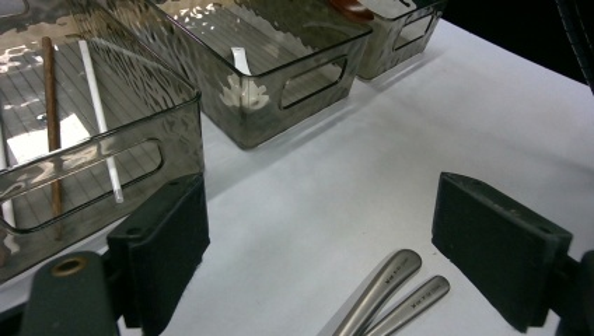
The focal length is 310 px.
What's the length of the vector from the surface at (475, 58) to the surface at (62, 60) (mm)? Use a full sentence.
Taking depth into account, the surface at (475, 58) and the surface at (62, 60) are 537 mm apart.
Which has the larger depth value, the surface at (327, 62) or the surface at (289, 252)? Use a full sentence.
Measured from the camera, the farther of the surface at (327, 62) and the surface at (289, 252) is the surface at (327, 62).
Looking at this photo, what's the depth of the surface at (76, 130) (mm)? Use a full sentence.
The camera is separated from the surface at (76, 130) by 252 mm.
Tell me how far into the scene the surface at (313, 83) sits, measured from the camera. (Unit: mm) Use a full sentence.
Relative to the camera, the surface at (313, 83) sits at a depth of 342 mm.
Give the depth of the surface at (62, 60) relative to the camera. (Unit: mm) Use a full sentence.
The surface at (62, 60) is at a depth of 307 mm.
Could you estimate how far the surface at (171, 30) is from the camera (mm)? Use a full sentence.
The surface at (171, 30) lies at roughly 257 mm from the camera.
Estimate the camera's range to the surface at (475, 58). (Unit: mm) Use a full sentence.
Along the camera's viewing axis, the surface at (475, 58) is 459 mm out.
